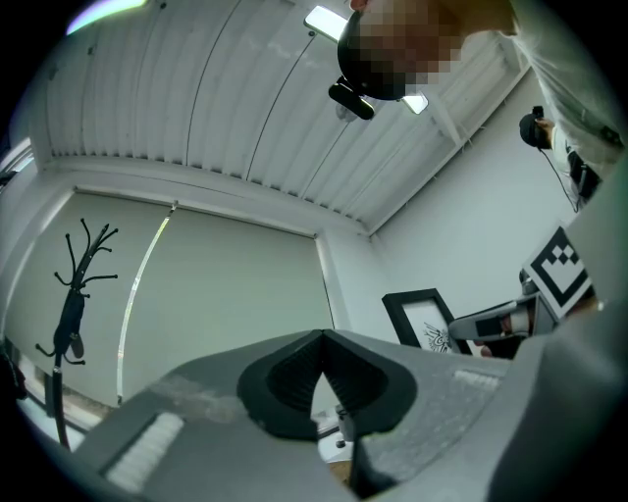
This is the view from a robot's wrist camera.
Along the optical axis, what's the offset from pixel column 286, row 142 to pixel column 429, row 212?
Roughly 0.38 m.

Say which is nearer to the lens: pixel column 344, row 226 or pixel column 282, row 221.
Pixel column 282, row 221 sits closer.

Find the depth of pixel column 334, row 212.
Approximately 2.02 m.

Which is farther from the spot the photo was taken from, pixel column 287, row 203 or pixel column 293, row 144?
Pixel column 287, row 203 is deeper.

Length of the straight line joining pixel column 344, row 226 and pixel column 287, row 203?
The distance is about 0.88 m.

